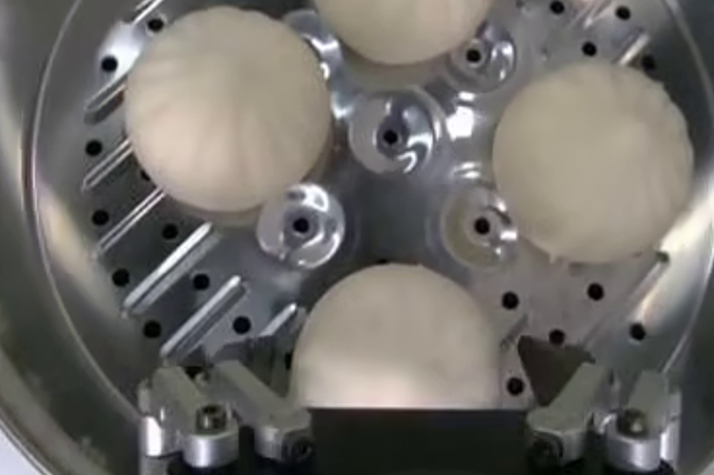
**Question:** Planning a pinch grasp: is the others @ <227, 107> narrower than the 10 cm finger gap?
**Answer:** Yes

**Question:** Range to the others @ <227, 107> in centimetres?
**Answer:** Along the camera's viewing axis, the others @ <227, 107> is 21.0 cm out.

